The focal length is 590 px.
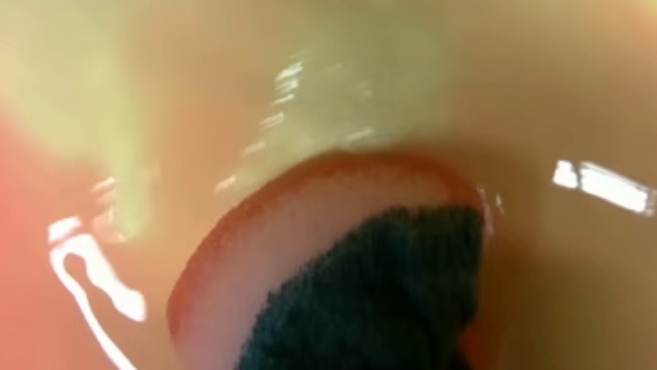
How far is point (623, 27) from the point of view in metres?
0.091

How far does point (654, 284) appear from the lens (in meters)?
0.096

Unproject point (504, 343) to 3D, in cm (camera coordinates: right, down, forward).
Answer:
(3.0, 2.7, 9.8)

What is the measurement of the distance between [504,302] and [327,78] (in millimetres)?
49

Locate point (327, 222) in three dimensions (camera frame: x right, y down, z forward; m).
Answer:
(0.000, 0.006, 0.094)

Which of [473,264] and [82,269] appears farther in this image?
[82,269]

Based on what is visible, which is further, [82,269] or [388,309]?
[82,269]

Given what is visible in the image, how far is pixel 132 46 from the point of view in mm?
109

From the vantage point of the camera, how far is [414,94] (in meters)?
0.097

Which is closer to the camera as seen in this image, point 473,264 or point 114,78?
point 473,264

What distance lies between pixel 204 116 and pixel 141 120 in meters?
0.012

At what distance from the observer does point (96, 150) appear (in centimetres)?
11.2

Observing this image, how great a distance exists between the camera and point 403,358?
0.269ft

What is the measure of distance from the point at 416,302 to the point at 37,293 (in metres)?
0.076

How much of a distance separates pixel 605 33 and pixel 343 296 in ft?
0.200

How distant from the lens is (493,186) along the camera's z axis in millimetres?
96

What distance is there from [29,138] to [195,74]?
1.35 inches

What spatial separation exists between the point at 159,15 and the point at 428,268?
0.065 metres

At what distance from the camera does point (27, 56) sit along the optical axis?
0.374 ft

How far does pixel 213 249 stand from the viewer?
0.347ft

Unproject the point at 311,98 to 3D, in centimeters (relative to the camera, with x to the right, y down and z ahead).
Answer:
(-0.3, -1.5, 10.1)
